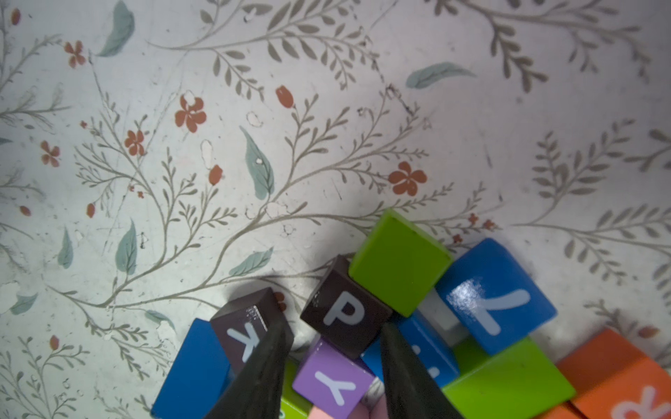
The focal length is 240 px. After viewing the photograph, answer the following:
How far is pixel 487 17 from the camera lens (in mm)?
86

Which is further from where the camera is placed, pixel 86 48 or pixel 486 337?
pixel 86 48

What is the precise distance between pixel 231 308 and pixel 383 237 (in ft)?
0.261

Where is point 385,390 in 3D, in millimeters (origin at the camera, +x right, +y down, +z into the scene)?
(20, 65, 89)

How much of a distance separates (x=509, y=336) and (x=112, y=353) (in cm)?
22.1

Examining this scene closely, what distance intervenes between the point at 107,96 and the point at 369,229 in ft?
0.479

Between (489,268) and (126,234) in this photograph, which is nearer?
(489,268)

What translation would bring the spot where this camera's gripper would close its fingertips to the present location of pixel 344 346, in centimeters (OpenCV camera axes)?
(0.5, 0.6, 0.6)

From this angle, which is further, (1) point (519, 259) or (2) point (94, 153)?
(2) point (94, 153)

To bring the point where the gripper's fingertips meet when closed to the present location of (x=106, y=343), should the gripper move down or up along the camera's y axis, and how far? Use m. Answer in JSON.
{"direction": "down", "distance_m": 0.031}

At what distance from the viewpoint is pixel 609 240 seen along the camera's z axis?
91 mm

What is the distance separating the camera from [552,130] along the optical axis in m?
0.088

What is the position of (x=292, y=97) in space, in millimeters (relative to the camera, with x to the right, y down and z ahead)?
(-17, -45, 103)

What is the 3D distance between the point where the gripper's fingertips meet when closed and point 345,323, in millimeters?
8

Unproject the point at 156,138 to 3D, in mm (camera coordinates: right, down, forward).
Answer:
(-89, -32, 118)

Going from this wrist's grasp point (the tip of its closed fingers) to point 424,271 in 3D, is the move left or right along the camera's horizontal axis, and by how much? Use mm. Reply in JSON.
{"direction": "right", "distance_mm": 35}

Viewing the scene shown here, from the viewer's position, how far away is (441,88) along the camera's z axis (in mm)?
92

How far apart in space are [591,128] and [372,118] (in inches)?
3.14

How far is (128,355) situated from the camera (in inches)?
5.82

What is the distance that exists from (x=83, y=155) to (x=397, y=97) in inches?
6.55

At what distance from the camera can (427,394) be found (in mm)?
62

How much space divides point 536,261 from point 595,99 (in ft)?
0.194

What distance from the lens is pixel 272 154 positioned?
109mm

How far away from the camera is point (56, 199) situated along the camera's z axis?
0.136 metres

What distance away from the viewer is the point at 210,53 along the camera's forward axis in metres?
0.106
